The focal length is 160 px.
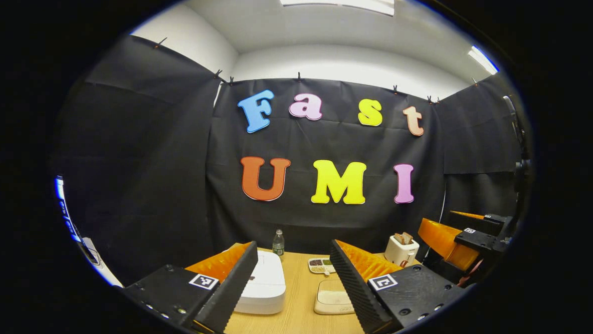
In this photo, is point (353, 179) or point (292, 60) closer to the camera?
point (353, 179)

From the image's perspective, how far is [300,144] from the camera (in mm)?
963

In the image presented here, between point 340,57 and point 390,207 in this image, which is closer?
point 390,207

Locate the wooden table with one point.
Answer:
(295,321)

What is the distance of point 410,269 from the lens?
0.056m

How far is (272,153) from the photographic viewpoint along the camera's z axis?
96.5 centimetres

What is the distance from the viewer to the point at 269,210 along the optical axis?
3.024 ft

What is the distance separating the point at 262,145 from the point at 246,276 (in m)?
0.933

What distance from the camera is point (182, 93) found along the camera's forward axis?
0.667 metres

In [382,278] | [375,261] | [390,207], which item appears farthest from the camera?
[390,207]

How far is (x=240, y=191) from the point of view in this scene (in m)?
0.942

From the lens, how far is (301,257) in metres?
0.740

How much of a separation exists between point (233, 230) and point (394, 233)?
1.087 meters

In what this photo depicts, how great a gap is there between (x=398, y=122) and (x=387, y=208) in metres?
0.673

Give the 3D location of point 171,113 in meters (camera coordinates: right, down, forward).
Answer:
(-0.692, -0.345, 0.636)

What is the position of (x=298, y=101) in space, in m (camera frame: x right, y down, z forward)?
(0.011, -0.492, 0.978)

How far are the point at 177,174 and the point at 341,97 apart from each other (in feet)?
3.803

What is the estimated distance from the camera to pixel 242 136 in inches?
38.78
